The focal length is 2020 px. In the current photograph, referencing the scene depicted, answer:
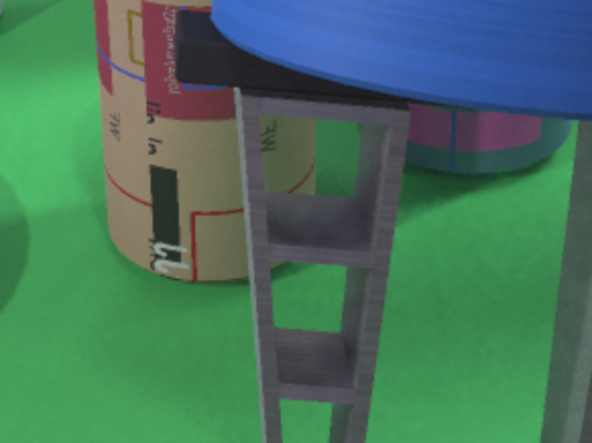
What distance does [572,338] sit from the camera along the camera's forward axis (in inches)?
11.66

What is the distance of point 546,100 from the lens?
0.242m

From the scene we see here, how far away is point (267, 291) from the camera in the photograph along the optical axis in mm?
276

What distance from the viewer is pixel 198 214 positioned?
564mm

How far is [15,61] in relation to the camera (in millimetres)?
692
